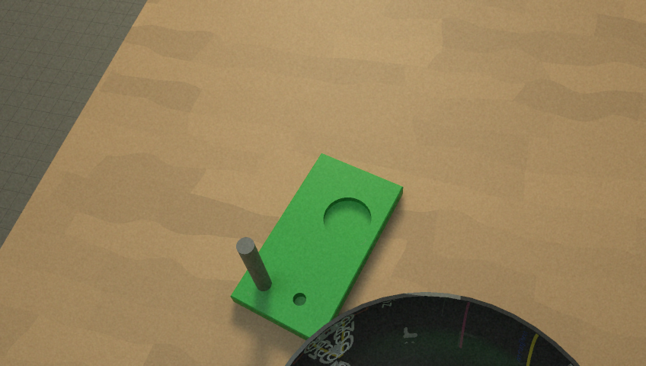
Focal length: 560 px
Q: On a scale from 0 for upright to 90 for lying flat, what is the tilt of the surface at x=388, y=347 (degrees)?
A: 45 deg
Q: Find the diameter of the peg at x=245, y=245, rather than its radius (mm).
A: 8 mm
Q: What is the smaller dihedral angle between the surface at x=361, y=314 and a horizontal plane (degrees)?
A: 79 deg
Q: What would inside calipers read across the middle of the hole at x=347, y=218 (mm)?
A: 25 mm
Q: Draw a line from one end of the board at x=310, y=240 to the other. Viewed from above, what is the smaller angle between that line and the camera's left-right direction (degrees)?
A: 61 deg
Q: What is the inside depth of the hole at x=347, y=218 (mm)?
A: 4 mm
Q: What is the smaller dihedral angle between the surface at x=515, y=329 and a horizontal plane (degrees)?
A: 75 deg
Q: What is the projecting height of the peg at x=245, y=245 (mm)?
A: 45 mm
